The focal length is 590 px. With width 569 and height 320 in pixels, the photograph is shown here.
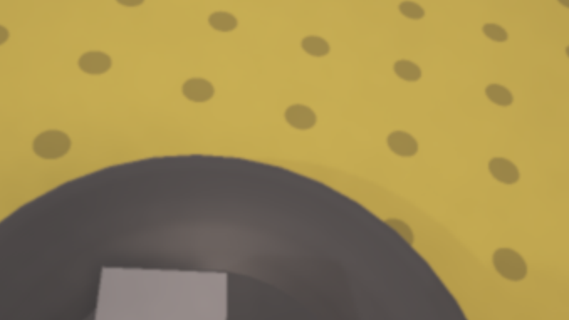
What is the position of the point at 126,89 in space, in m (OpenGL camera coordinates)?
(-0.079, 0.035, -0.289)

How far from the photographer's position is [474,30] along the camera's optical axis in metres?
0.369

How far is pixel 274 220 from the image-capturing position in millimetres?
248

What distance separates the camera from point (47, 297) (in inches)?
8.44

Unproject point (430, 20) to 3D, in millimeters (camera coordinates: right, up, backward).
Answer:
(90, 86, -366)

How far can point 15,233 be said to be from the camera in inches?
8.46

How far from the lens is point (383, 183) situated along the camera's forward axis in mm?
287

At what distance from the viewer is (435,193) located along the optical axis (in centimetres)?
29.0

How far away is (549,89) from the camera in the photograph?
0.351 meters

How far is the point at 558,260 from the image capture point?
282 millimetres

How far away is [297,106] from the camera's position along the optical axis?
1.000 ft
